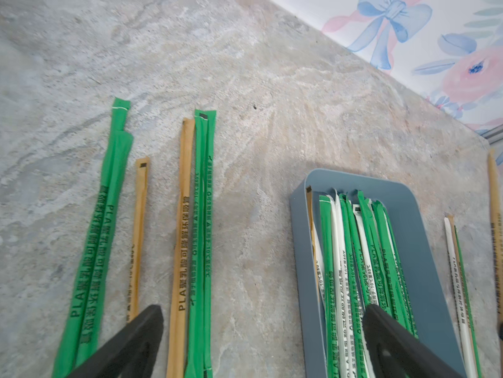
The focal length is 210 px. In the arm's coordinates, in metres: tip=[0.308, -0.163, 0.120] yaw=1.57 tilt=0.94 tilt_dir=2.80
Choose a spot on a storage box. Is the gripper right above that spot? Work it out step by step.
Storage box: pixel (302, 262)
Where the gripper would land: (214, 300)
Offset right in the image ≈ 0.079 m
Offset up in the image ≈ 0.031 m
Image right, in the arm's axes = (cos(yaw), sin(yaw)) = (cos(1.57), sin(1.57)) = (0.001, 1.000)
Image up, in the arm's axes = (-sin(yaw), cos(yaw)) = (-1.000, 0.001)
Move = offset right * image right + offset up * image up = 0.079 * (0.001, 1.000) + 0.031 * (-1.000, 0.001) = (-0.031, 0.079) m
Goal = tip + move = (0.308, -0.163) + (-0.031, 0.079) = (0.277, -0.084) m
Length of the move = sqrt((-0.031)^2 + 0.079^2) = 0.085 m
Lined up (within 0.02 m)? 0.085 >= 0.02, so no
